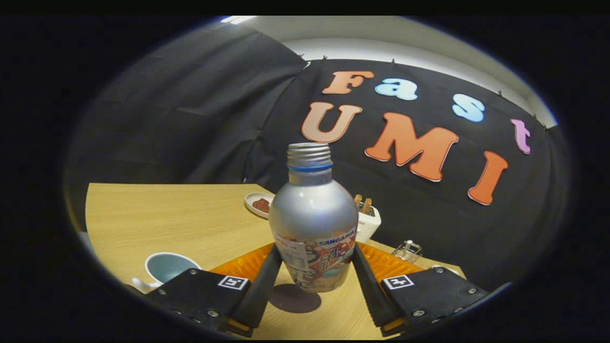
Can you tell if the round dark coaster at <294, 297> is closer to the camera than the uncapped silver aluminium bottle at <314, 220>? Write 1 for yes and 0 for no.

0

Camera-wise, point <440, 209> or point <259, 267>, which is closer?

Point <259, 267>.

Guess how far point <241, 250> is from the lens. A rough figure will do.

33 cm.

